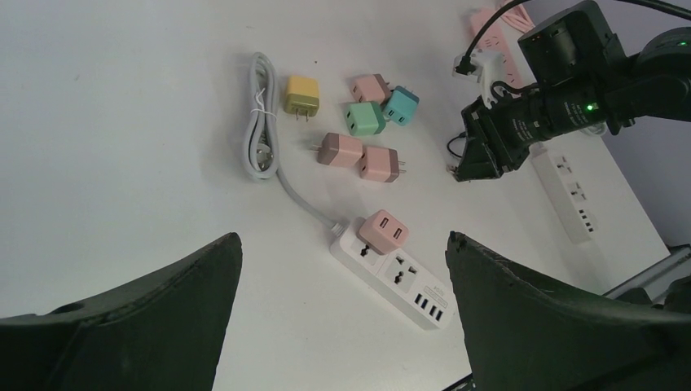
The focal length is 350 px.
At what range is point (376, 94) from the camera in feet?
1.607

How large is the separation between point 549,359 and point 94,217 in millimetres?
385

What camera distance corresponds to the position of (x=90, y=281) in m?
0.313

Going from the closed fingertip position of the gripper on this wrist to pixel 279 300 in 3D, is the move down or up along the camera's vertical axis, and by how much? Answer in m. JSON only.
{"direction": "down", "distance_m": 0.092}

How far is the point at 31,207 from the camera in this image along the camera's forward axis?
31.7cm

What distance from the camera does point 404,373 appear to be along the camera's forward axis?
0.388 m

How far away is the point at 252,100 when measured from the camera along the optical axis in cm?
40.6

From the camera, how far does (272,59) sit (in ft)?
1.569

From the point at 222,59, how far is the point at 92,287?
0.302 m

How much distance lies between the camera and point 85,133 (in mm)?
356

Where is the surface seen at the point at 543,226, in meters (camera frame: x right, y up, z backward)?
(0.312, -0.047, -0.553)

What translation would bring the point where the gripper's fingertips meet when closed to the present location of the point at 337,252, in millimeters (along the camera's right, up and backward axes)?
(-9, -44, -245)

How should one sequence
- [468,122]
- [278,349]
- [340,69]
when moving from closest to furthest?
[278,349] < [468,122] < [340,69]

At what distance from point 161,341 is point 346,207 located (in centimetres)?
35.6

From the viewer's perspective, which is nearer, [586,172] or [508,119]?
[508,119]

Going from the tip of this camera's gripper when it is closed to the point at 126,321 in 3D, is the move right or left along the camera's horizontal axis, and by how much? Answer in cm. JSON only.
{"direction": "left", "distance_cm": 4.3}

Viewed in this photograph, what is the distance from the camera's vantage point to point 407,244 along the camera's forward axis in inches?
17.66

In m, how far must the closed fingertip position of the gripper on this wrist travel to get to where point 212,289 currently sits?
0.057

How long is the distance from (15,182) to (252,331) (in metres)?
0.258

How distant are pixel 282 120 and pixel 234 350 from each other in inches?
10.68

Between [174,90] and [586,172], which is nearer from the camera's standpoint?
[174,90]

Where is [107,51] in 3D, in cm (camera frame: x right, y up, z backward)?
(-27.4, 16.6, -39.6)

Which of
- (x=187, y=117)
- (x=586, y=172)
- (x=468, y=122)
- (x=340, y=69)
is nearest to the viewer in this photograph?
(x=187, y=117)

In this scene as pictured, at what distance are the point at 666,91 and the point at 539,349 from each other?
1.117 feet

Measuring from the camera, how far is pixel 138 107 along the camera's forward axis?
1.268 ft

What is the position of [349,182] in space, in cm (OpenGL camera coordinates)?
(0.4, 1.8, -45.2)

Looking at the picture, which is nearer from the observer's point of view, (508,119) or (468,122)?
(508,119)
